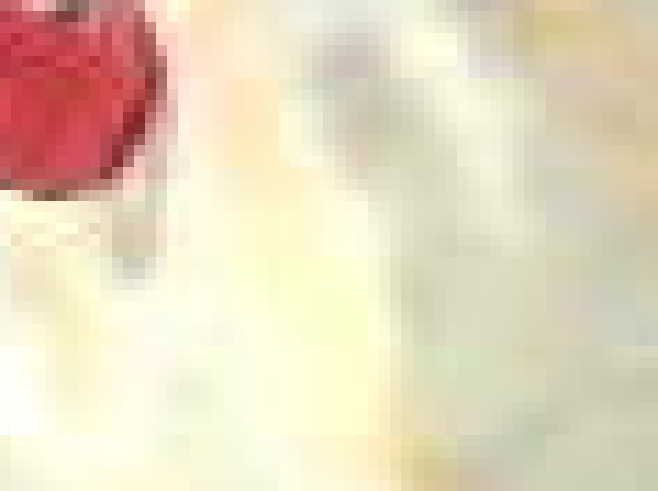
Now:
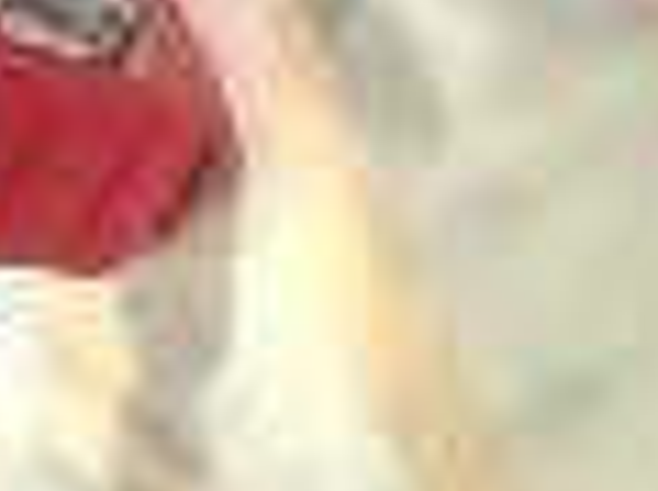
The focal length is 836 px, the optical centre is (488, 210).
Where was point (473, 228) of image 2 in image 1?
[353, 151]
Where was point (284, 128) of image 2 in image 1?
[210, 80]
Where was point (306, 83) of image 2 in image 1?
[229, 43]
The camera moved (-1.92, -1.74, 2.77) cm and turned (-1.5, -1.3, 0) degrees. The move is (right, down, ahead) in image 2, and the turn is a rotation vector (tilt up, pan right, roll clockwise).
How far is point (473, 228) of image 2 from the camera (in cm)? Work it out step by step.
In image 1: (353, 151)
Lens distortion: small
With the camera's turn undone = (353, 151) rotated by (1.5, 1.3, 0) degrees = (372, 129)
Disparity in x = 372 - 473 = -101 px
Pixels from centre = 372 - 488 = -116 px
Depth = (focal length * move right - pixels from centre * move ahead) / disparity = (836 * (-1.92) - (-116) * 2.77) / (-101) = (-1605.12 - (-321.32)) / (-101) = -1283.8 / (-101) = 12.7 cm
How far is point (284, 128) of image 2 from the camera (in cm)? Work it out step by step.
In image 1: (210, 80)
Lens distortion: too large to triangulate
Depth ≈ 14.1 cm
